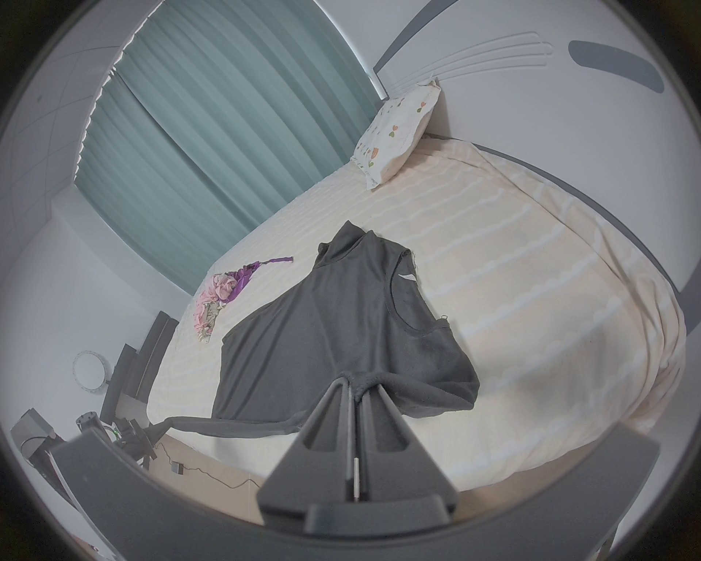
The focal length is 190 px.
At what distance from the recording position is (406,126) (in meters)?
0.505

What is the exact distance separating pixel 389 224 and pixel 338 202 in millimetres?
365

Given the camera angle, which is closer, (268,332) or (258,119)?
(268,332)

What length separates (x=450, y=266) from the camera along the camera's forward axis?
29.7 centimetres

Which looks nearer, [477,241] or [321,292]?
[477,241]

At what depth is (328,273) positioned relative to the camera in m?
0.459

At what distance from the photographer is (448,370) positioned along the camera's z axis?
192 millimetres

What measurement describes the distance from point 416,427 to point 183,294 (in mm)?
3206

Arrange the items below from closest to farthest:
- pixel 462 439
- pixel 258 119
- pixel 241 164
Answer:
pixel 462 439 → pixel 258 119 → pixel 241 164

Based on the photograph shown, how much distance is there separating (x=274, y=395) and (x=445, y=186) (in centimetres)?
62.9

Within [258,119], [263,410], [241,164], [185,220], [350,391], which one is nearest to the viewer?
[350,391]

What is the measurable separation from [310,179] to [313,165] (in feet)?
0.391

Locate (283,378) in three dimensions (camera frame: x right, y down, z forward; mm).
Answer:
(-128, 188, 330)

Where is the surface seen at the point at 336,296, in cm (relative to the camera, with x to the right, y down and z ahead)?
(-2.8, 3.2, 39.7)

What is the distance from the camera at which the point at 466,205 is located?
1.173 ft

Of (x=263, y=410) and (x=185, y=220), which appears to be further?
(x=185, y=220)

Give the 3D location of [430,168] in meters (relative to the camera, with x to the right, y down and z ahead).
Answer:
(0.267, -0.371, 0.539)

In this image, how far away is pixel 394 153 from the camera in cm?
56.0

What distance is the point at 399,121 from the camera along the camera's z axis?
0.518 m

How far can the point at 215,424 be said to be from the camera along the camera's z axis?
28.3 cm

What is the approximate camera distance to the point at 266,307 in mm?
516

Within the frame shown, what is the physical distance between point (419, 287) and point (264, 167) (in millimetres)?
1659

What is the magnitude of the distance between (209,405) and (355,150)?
4.431 feet
